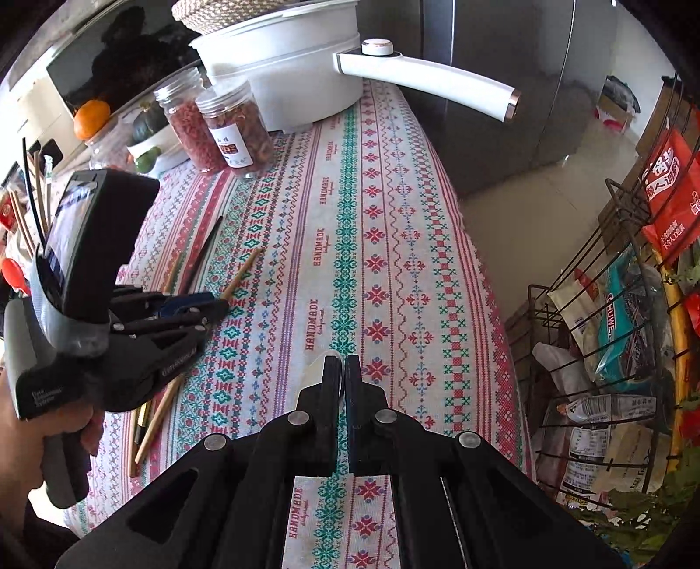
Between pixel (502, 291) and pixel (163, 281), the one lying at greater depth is pixel (502, 291).
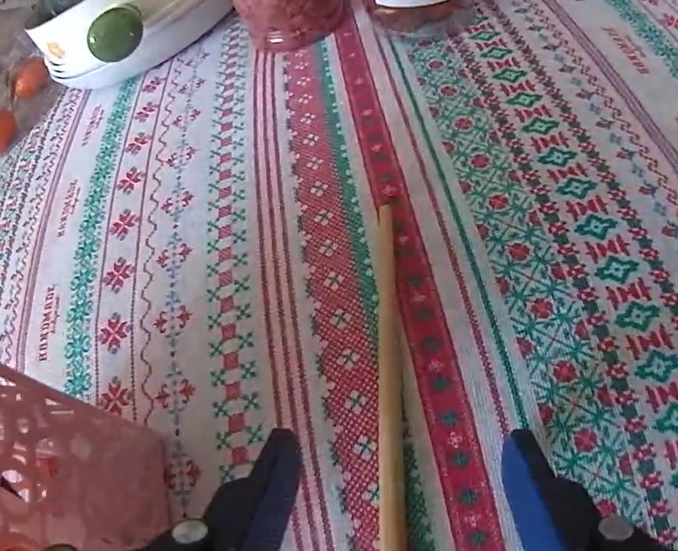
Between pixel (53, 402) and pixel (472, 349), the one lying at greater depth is pixel (472, 349).
